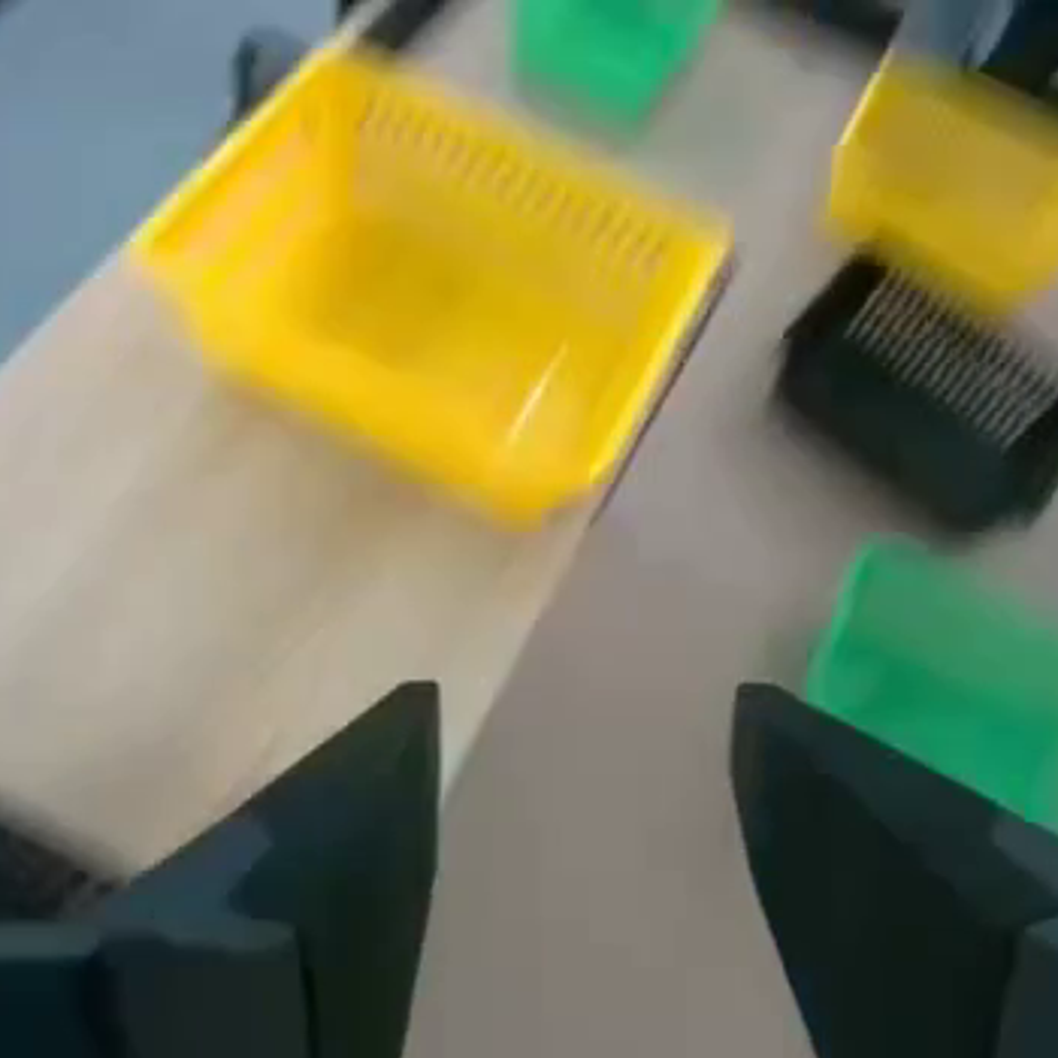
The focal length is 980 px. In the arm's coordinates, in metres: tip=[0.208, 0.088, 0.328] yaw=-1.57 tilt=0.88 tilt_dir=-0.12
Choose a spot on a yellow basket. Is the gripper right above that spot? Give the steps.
Yellow basket: at (409, 261)
Going straight down, the gripper lands at: (411, 1015)
Error right in the picture ≈ -0.022 m
Error up in the picture ≈ 0.245 m
Picture right, in the arm's axes = (cos(yaw), sin(yaw)) = (cos(-1.57), sin(-1.57)) = (0.001, -1.000)
Picture up, in the arm's axes = (-sin(yaw), cos(yaw)) = (1.000, 0.001)
Move = error right × picture right + error up × picture up = -0.022 × (0.001, -1.000) + 0.245 × (1.000, 0.001) = (0.245, 0.022) m
Goal = tip + move = (0.208, 0.088) + (0.245, 0.022) = (0.453, 0.110) m
Length of the move = √(0.245² + 0.022²) = 0.246 m
Lined up (within 0.02 m)? 0.246 ≥ 0.02, so no
